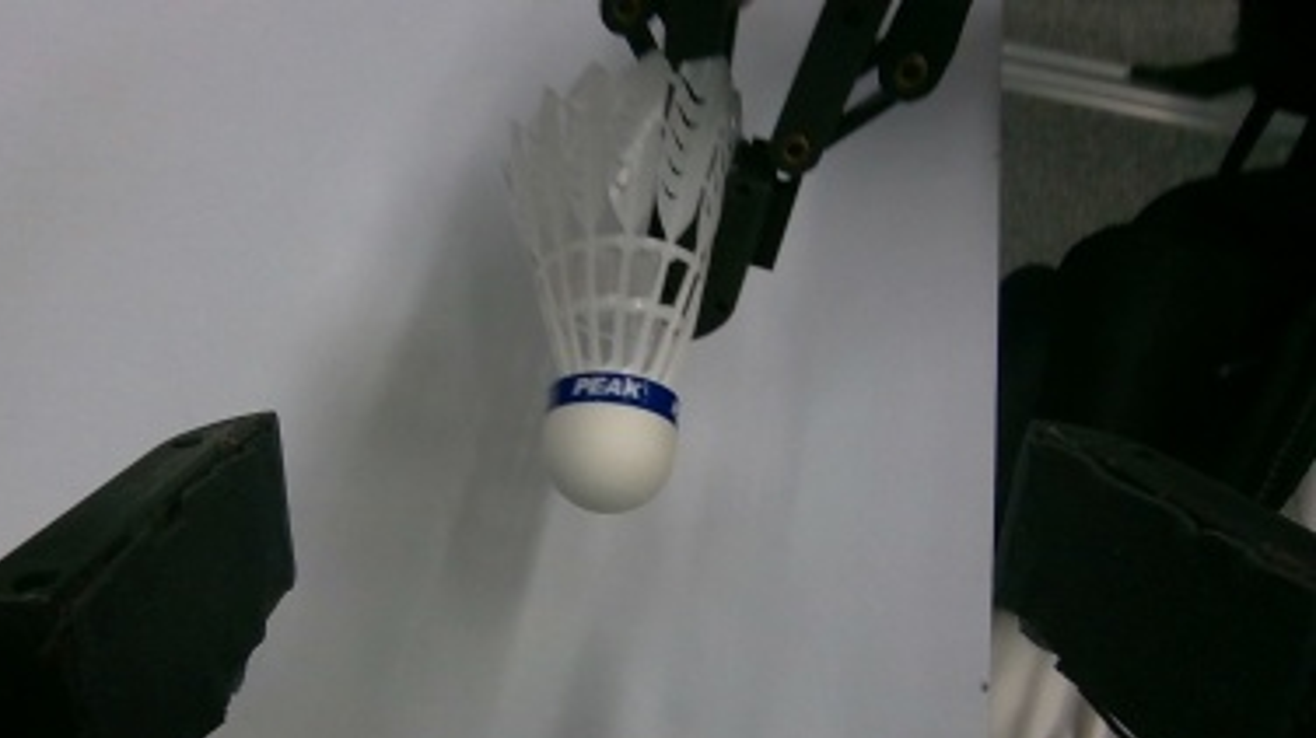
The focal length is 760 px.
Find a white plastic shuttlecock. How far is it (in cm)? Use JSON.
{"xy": [617, 166], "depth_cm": 14.3}
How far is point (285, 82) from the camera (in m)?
0.304
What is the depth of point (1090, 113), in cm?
105.4
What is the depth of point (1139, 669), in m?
0.073
